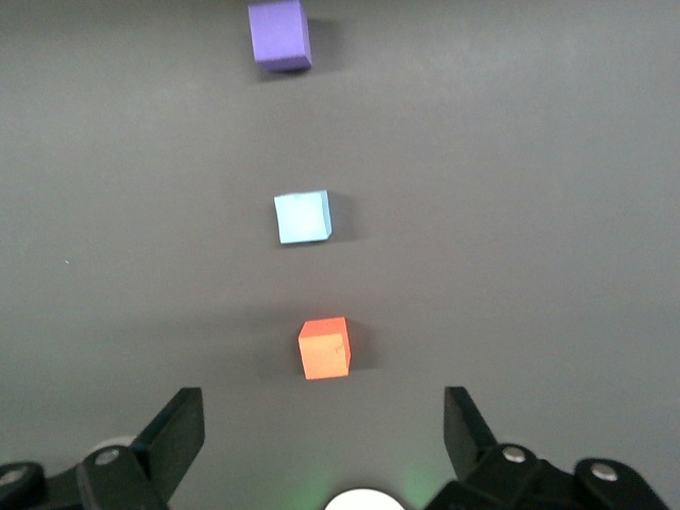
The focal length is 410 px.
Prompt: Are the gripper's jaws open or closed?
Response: Open

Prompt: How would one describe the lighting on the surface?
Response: Dim and uneven, with soft shadows

Prompt: Could you check if point (327,202) is closer to the camera than 0.3 m? Reply YES or NO.
Response: NO

Prompt: Looking at this photo, is point (307,50) farther from the camera than point (299,296)? Reply YES or NO.
Response: NO

Prompt: In this photo, does the orange block seen at (324,349) lie less than 1 m from the point the shot was taken from? Reply YES or NO.
Response: YES

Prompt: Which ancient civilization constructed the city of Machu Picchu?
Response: Machu Picchu was constructed by the Inca civilization.

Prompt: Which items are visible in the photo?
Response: Purple, light blue and orange blocks, black gripper fingers, and a white rounded object at the bottom edge

